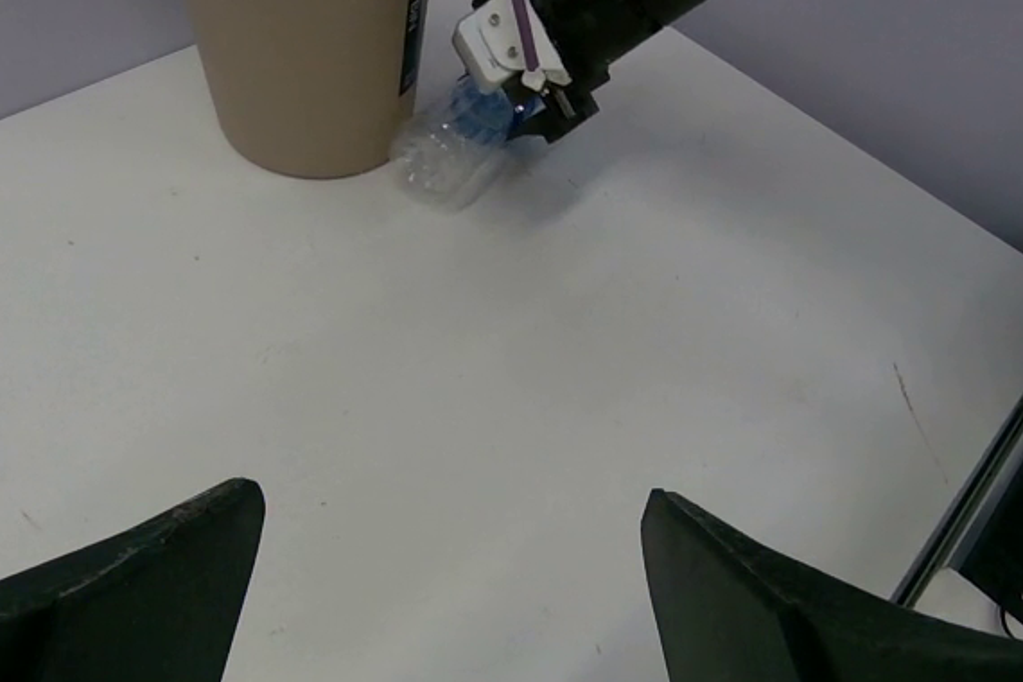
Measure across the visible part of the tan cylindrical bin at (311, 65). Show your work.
Actual size ≈ 14.8 cm
Opposite edges: (209, 81), (415, 81)
Size in the image = 415 − 209 = 206 px
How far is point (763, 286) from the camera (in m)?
0.55
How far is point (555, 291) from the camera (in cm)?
52.2
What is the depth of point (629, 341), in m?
0.51
